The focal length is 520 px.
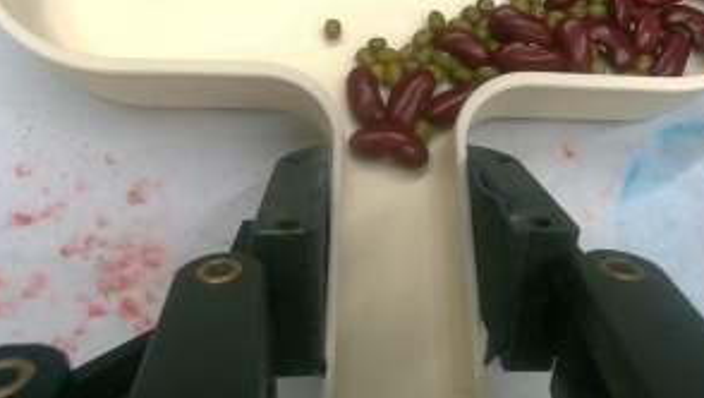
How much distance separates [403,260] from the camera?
10.1 cm

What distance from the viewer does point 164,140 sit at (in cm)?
12.1

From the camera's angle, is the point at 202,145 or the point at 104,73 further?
the point at 202,145

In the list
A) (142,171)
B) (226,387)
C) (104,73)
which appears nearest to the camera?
(226,387)

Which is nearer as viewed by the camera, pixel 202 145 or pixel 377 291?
pixel 377 291

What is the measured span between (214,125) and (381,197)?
45 millimetres

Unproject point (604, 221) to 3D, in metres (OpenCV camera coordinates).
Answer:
(0.057, 0.005, 0.115)

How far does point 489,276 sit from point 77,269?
0.280ft

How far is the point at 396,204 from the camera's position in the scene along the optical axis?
104 mm

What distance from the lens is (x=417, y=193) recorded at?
0.345ft

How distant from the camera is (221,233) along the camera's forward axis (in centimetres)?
11.4

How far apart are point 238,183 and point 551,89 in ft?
0.224

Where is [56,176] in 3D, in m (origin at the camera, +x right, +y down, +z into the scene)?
(-0.066, -0.005, 0.118)

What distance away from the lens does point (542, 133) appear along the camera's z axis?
0.399 ft

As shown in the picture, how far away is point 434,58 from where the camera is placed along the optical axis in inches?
4.41

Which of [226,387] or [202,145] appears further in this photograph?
[202,145]

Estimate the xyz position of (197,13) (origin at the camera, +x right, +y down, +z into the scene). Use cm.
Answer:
(-3.5, -4.2, 12.1)

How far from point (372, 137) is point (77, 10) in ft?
0.240

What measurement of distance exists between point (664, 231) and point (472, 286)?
0.054 metres

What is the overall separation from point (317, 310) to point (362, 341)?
0.084ft

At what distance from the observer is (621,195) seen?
0.385 feet

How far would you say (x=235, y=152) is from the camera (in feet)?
0.394

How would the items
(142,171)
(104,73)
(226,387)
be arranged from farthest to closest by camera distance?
(142,171) → (104,73) → (226,387)
